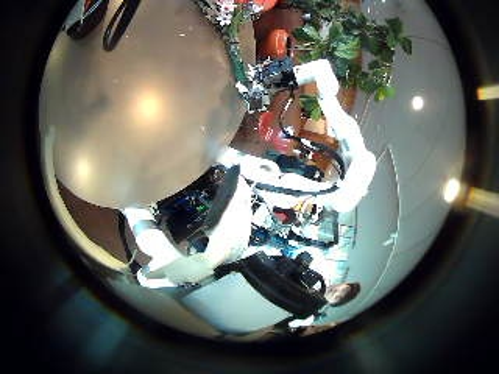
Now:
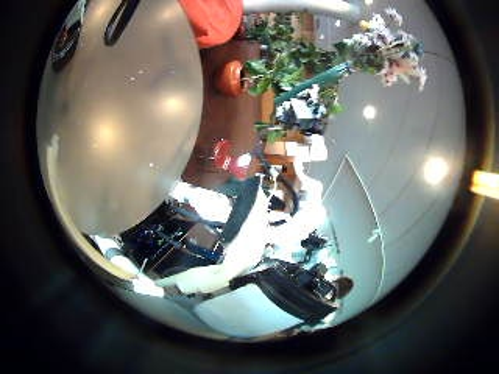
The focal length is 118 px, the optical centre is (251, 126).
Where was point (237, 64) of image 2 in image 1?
[283, 33]
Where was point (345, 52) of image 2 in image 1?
[399, 29]
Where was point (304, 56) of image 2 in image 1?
[356, 28]
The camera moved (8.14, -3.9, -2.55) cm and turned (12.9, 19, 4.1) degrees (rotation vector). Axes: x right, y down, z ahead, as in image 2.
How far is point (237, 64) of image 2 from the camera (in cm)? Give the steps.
Match in image 1: (283, 33)
Lens distortion: too large to triangulate
Estimated depth: about 178.7 cm
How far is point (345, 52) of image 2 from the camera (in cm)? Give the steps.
Match in image 1: (399, 29)
Lens distortion: too large to triangulate
Estimated depth: about 101.3 cm
